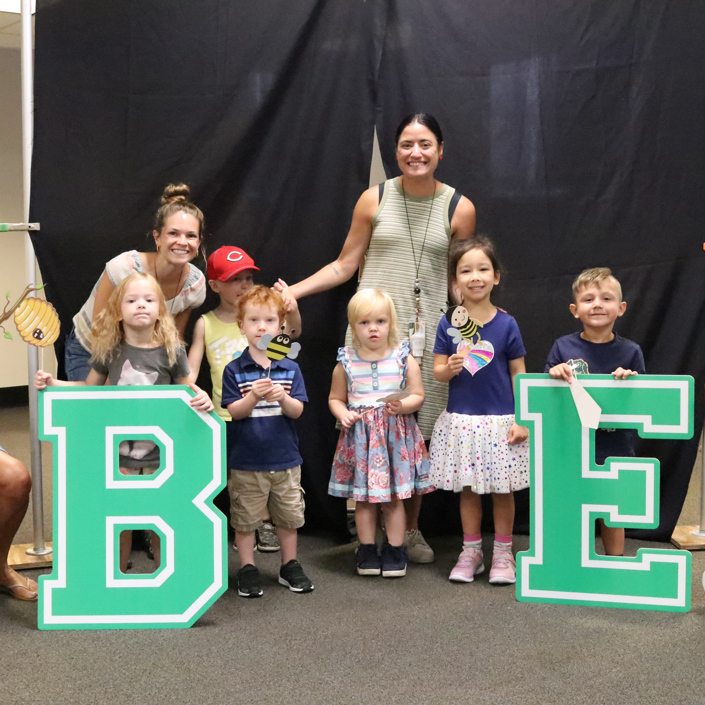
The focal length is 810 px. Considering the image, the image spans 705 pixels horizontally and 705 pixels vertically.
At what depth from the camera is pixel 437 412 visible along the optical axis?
2727mm

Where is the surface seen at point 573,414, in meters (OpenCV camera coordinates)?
(0.61, 0.17, 2.25)

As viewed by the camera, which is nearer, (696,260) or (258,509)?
(258,509)

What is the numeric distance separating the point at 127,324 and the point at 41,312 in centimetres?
23

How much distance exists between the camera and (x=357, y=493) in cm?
251

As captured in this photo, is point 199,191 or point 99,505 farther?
point 199,191

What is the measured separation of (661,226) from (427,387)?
3.39 feet

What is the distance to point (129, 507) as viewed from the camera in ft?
7.04

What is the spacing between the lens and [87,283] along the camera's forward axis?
2.81 metres

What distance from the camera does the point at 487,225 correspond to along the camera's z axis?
2.93 meters

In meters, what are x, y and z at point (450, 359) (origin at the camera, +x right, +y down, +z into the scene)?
(0.30, 0.02, 2.45)

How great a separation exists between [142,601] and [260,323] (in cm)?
82

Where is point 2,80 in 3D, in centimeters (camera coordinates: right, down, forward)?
(-263, -204, 609)

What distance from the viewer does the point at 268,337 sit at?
2.24m

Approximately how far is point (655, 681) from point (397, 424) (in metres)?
1.03

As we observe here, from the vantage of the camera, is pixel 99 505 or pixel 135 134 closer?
pixel 99 505

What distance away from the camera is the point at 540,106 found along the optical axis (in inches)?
113

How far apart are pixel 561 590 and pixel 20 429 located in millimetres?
4259

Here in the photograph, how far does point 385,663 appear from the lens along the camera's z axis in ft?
6.28

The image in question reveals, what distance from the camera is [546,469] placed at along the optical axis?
7.44ft

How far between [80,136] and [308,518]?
5.26 feet
